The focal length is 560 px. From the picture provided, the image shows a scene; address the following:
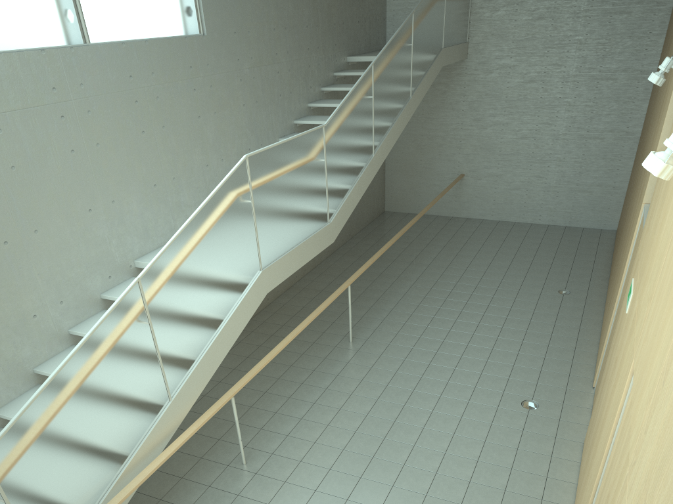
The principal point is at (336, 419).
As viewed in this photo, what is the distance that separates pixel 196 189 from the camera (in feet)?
21.4

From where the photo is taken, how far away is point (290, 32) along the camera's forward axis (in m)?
7.60

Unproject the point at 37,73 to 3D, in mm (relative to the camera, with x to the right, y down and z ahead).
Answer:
(-2411, -2783, 4497)

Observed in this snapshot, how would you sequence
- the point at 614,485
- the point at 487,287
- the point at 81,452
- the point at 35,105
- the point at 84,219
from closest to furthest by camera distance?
the point at 614,485 < the point at 81,452 < the point at 35,105 < the point at 84,219 < the point at 487,287

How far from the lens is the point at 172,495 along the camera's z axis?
5.23m

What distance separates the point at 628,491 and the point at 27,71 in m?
5.21

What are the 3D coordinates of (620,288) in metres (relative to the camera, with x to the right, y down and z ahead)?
(2.87, -1.32, 5.66)

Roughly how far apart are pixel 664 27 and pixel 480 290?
5.09 meters

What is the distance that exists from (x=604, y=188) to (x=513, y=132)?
1.99 m

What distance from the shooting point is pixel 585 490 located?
13.5ft

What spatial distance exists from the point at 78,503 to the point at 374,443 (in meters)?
2.90

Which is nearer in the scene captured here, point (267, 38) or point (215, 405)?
point (215, 405)

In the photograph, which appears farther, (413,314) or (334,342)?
(413,314)

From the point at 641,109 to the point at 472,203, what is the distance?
3.21 m

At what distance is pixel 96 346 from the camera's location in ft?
12.0

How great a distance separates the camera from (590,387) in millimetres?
6388

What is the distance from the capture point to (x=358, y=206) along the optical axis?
1094 cm

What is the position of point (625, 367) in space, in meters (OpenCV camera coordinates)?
(1.71, -0.31, 3.31)

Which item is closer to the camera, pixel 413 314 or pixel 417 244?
pixel 413 314

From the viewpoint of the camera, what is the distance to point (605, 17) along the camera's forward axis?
9.02 m

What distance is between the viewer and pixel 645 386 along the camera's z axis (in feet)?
7.63

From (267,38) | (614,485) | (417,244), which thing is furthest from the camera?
(417,244)

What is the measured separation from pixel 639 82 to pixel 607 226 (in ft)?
7.76
